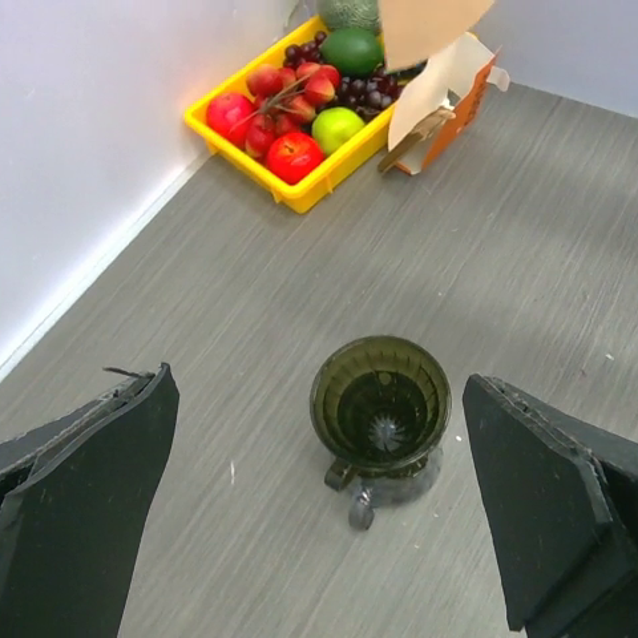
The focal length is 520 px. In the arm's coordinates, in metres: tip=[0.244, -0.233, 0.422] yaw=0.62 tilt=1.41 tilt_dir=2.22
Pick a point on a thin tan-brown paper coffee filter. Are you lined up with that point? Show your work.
Thin tan-brown paper coffee filter: pixel (418, 27)
Spot straight below the gripper: (396, 552)
Error right in the picture ~ 0.052 m
Error up in the picture ~ 0.282 m
Picture right, in the arm's axes = (cos(yaw), sin(yaw)) = (cos(0.62), sin(0.62)) = (0.814, 0.581)
Picture up, in the arm's axes = (-sin(yaw), cos(yaw)) = (-0.581, 0.814)
Move = error right * picture right + error up * picture up = 0.052 * (0.814, 0.581) + 0.282 * (-0.581, 0.814) = (-0.122, 0.260) m
Target = tip + move = (0.244, -0.233) + (-0.122, 0.260) = (0.122, 0.027) m
Length of the move = sqrt((-0.122)**2 + 0.260**2) = 0.287 m
Lined up (within 0.02 m)? 0.287 >= 0.02, so no
